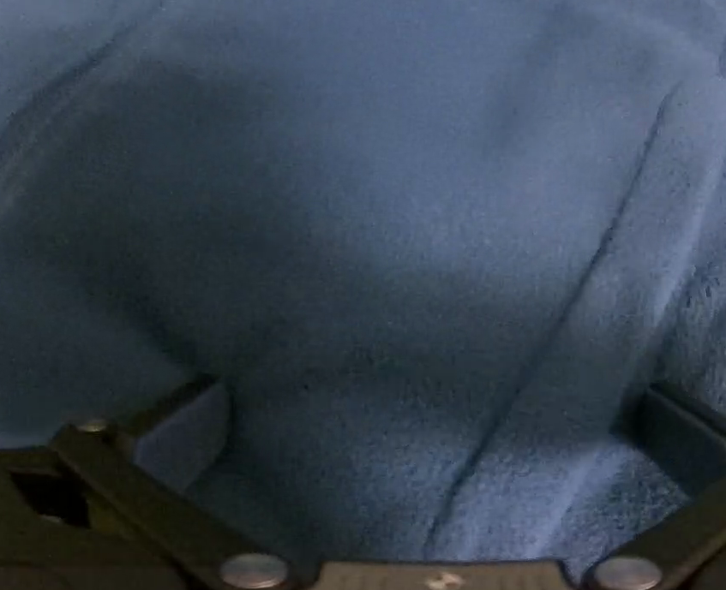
Which is further into the scene, point (183, 283) or point (595, 90)? Point (595, 90)
Which is further into the scene, point (19, 67) or point (100, 371)? Point (19, 67)
Which is further into the scene, point (561, 236) or point (4, 464)? Point (561, 236)
depth from camera for point (203, 95)
I need it in centimeters. Around 17.5 cm
